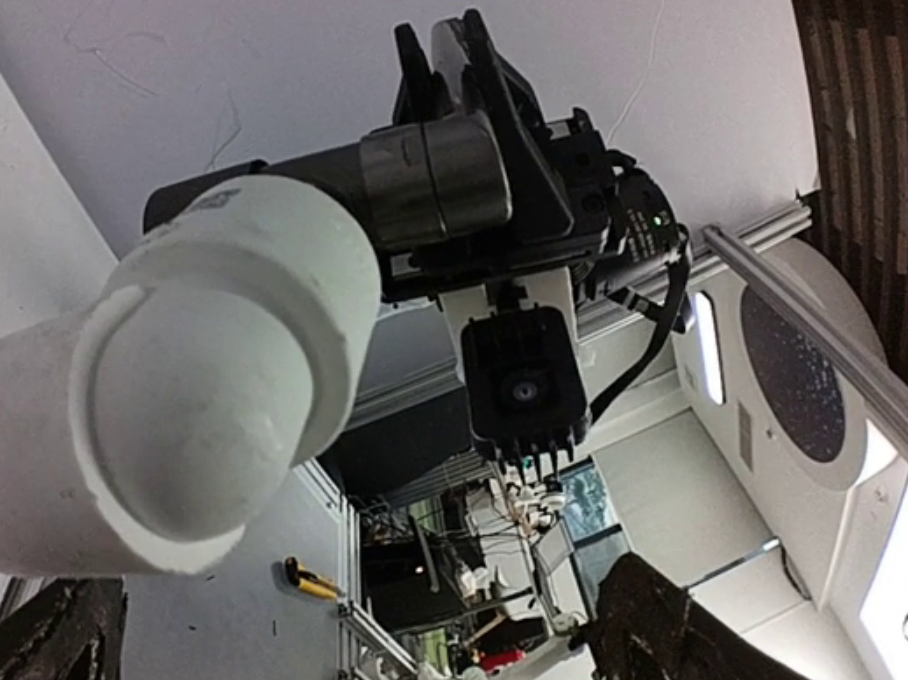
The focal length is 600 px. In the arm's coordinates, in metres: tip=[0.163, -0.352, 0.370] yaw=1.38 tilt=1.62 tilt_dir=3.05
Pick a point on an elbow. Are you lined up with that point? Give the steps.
Elbow: pixel (156, 384)
Going straight down, the gripper lands: left of the picture
Error right in the picture ≈ -0.057 m (measured in the arm's xy plane; from this camera angle, the point appears right of the landing spot)
Error up in the picture ≈ -0.026 m
Picture right, in the arm's axes = (cos(yaw), sin(yaw)) = (cos(1.38), sin(1.38)) = (0.190, 0.982)
Picture up, in the arm's axes = (-sin(yaw), cos(yaw)) = (-0.982, 0.190)
Move = error right × picture right + error up × picture up = -0.057 × (0.190, 0.982) + (-0.026) × (-0.982, 0.190) = (0.015, -0.061) m
Goal = tip + move = (0.163, -0.352) + (0.015, -0.061) = (0.178, -0.413) m
Length of the move = √(0.015² + (-0.061)²) = 0.063 m
Lined up (within 0.02 m)? 0.063 ≥ 0.02, so no
